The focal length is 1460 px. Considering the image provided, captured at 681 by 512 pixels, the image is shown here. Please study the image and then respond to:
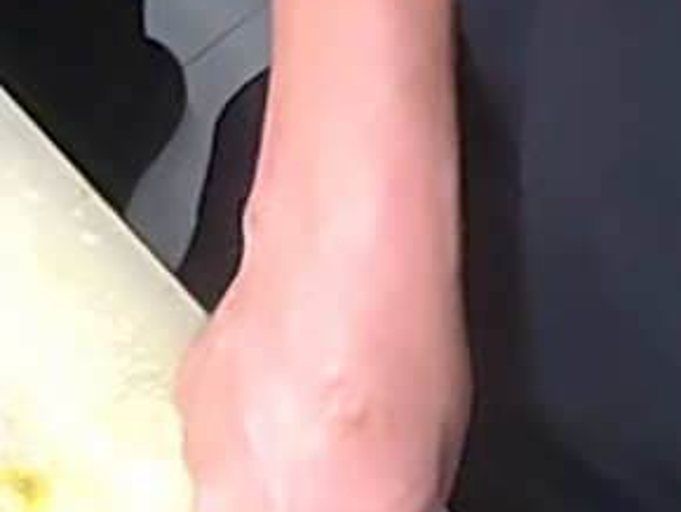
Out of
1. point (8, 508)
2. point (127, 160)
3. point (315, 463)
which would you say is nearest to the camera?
point (315, 463)

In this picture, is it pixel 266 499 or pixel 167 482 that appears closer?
pixel 266 499

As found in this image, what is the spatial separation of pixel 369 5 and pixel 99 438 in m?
0.17

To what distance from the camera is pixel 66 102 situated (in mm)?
1263

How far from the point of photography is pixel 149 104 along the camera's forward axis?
1399 mm

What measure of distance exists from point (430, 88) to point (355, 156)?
24 millimetres

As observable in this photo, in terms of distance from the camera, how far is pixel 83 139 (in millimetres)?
1333

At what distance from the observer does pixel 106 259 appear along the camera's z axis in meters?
0.47

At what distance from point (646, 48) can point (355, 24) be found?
92 mm

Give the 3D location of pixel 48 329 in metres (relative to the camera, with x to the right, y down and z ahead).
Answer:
(-0.093, 0.023, 0.456)

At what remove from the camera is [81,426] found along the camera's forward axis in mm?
445

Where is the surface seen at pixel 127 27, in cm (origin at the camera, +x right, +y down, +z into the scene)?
(-18.4, -19.8, 126.6)

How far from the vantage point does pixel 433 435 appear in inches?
14.44

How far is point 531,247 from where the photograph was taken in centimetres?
36.5

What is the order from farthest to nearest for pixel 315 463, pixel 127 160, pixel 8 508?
pixel 127 160 > pixel 8 508 > pixel 315 463

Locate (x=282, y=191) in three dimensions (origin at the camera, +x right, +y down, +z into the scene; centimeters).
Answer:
(-1.4, -1.6, 36.3)

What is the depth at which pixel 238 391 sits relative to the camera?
370mm

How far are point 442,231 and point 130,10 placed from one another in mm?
934

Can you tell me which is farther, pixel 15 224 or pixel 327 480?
pixel 15 224

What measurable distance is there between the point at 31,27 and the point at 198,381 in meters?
0.79

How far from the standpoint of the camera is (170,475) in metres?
0.44

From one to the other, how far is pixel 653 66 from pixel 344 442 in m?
0.12
